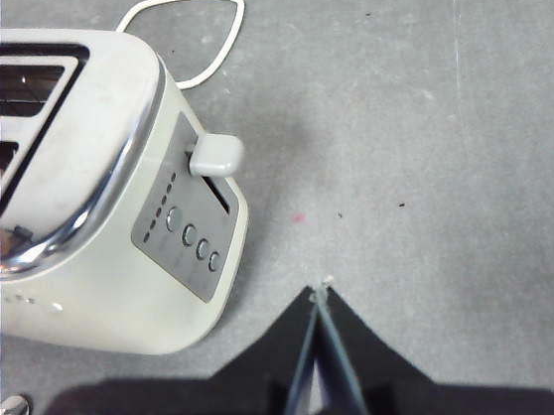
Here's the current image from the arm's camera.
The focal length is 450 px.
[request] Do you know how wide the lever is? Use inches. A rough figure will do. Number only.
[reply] 1
